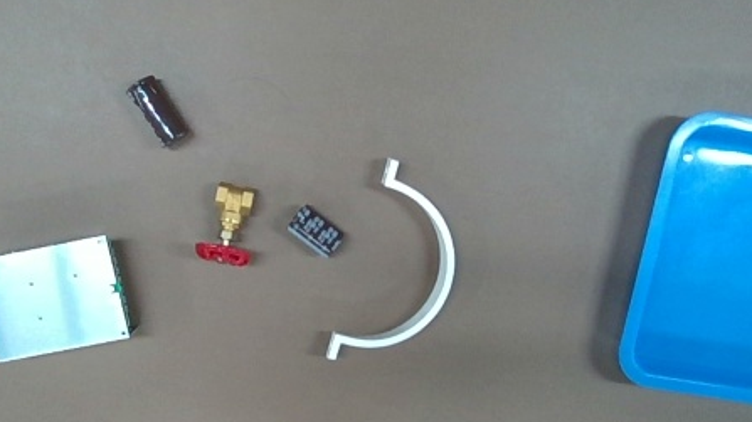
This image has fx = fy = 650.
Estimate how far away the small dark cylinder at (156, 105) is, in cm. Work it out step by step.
Actual size ≈ 6.7 cm
Edge pixels: (138, 79), (181, 141)
Apparent size = √((181 - 138)² + (141 - 79)²) = 75 px
Depth = focal length · actual size / apparent size = 650 · 6.7 / 75 = 58.1 cm
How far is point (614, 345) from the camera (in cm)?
64.9
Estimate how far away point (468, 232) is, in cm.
63.1
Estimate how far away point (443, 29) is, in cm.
60.2
